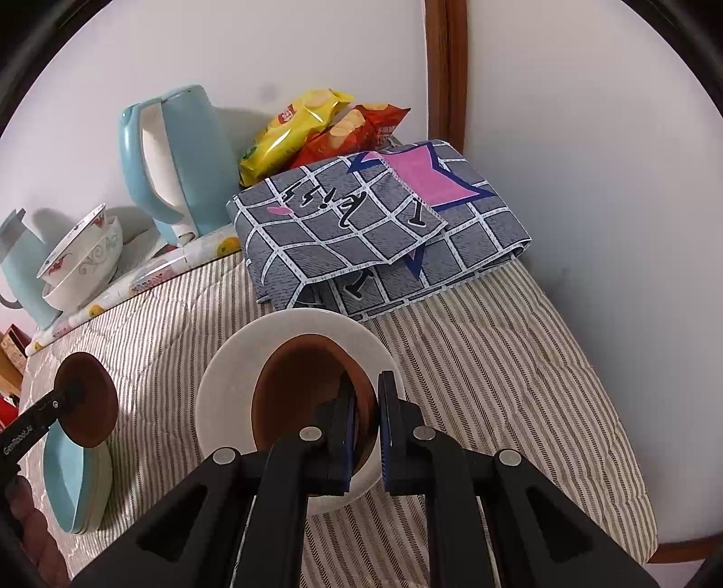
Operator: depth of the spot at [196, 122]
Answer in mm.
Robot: 225mm
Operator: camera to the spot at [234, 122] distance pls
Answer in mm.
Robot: 336mm
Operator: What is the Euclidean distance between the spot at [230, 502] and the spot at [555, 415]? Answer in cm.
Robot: 22.0cm
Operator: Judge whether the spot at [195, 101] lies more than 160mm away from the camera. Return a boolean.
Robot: true
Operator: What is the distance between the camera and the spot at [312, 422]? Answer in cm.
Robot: 8.4cm
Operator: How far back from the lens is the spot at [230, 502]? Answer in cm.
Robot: 5.1cm
